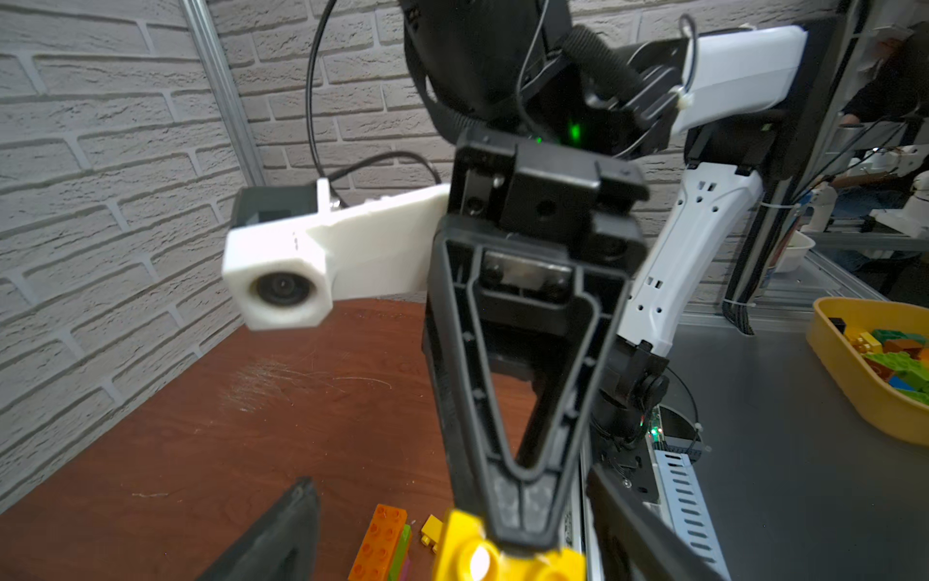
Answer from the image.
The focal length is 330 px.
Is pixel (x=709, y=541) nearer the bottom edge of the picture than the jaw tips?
Yes.
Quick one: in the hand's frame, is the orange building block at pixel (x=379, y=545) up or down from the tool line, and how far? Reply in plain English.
You'd move 24.1 centimetres down.
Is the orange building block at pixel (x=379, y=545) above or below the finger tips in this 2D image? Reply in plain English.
The orange building block at pixel (x=379, y=545) appears below the finger tips in the 2D image.
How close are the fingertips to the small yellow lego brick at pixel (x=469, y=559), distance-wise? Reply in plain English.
I estimate 2.6 centimetres.
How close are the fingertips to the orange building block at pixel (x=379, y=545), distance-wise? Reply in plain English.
I estimate 27.6 centimetres.
